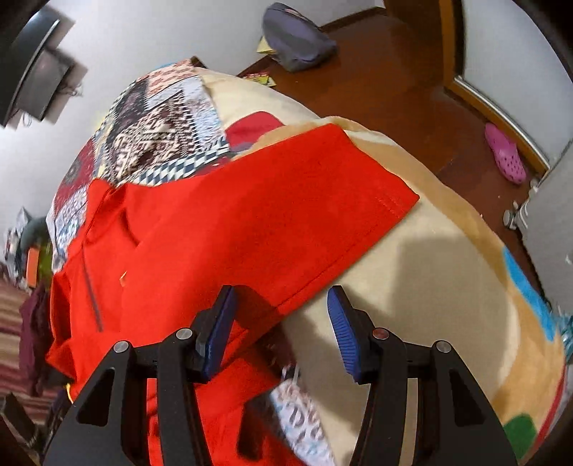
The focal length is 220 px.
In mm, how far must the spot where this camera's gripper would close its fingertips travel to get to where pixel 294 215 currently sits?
50

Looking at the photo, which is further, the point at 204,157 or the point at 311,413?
the point at 204,157

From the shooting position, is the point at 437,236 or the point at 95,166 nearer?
the point at 437,236

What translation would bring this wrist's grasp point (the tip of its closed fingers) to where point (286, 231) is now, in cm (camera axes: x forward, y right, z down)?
(0.2, 0.4, -4.0)

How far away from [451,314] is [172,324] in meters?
0.169

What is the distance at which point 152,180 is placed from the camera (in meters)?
0.268

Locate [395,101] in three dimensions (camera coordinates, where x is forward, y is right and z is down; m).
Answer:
(0.668, 0.469, -0.540)

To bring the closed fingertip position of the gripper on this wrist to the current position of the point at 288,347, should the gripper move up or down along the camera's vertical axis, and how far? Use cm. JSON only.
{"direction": "down", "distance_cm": 3.0}

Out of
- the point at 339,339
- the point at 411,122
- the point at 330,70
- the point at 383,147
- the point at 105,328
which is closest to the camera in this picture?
the point at 339,339

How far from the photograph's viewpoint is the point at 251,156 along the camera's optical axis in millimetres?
154

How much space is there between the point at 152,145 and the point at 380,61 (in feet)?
3.655

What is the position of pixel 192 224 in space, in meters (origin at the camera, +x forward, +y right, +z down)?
(0.146, -0.060, -0.009)

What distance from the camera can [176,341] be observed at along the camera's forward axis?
68 millimetres

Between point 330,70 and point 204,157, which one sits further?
point 330,70

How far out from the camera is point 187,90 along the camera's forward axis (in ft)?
1.143

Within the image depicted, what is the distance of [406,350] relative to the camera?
6.6 cm

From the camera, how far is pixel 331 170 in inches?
5.58

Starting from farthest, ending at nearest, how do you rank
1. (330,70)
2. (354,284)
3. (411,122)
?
(330,70) → (411,122) → (354,284)

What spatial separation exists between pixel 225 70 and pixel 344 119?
1.287 meters

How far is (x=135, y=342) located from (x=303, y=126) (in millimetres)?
247

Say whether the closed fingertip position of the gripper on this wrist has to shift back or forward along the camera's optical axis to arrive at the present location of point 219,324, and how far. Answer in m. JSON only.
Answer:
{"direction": "back", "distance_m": 0.044}

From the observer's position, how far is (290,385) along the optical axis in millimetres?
114

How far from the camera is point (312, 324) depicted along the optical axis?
0.120 m

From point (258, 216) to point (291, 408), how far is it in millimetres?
124

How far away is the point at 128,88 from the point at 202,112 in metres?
0.421

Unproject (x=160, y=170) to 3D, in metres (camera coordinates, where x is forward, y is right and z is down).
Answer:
(0.268, -0.165, -0.093)

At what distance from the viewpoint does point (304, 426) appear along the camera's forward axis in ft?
0.326
